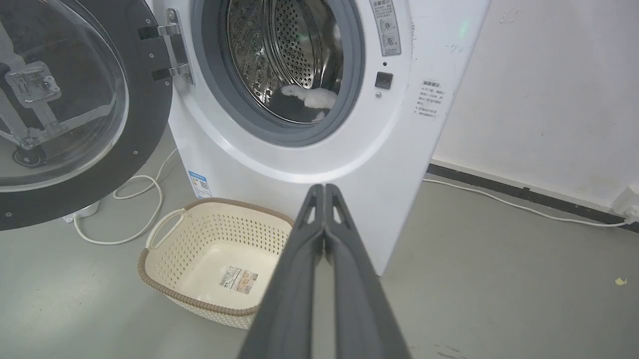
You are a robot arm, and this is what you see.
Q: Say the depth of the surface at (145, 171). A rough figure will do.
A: Relative to the camera, the surface at (145, 171) sits at a depth of 93cm.
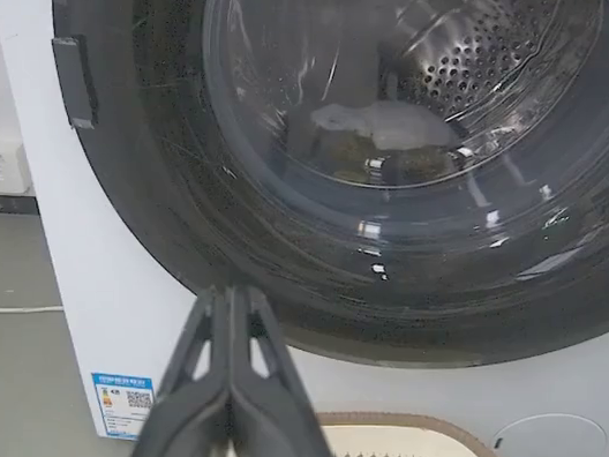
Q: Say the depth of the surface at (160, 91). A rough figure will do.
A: Relative to the camera, the surface at (160, 91) sits at a depth of 39cm.
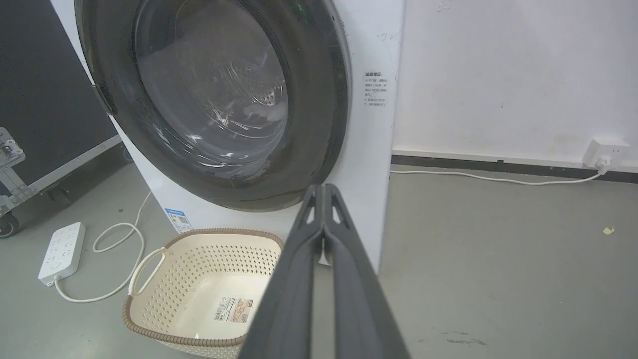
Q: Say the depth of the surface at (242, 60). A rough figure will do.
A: Relative to the camera, the surface at (242, 60) sits at a depth of 40cm.
